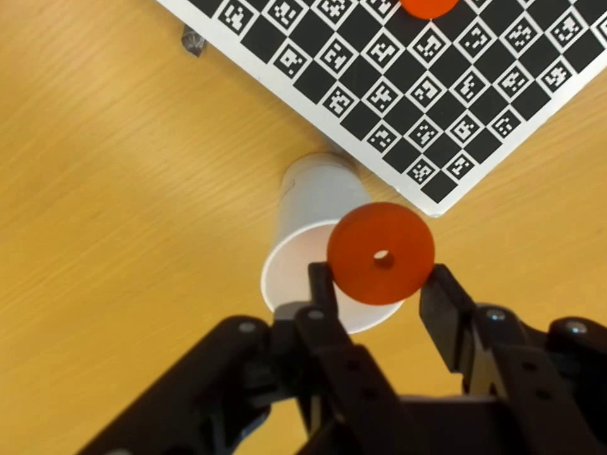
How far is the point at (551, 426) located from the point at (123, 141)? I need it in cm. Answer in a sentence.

The actual distance between the point at (551, 426) and the point at (123, 141) is close to 31.1 cm.

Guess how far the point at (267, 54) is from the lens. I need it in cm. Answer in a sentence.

In camera coordinates, the point at (267, 54) has a depth of 27.6 cm.

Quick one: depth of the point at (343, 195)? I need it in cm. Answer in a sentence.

The estimated depth of the point at (343, 195) from the camera is 27.3 cm.

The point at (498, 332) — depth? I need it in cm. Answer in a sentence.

In camera coordinates, the point at (498, 332) has a depth of 11.9 cm.

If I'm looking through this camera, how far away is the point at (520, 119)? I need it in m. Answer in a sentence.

Measured from the camera, the point at (520, 119) is 0.315 m away.

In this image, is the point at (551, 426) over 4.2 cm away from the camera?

yes

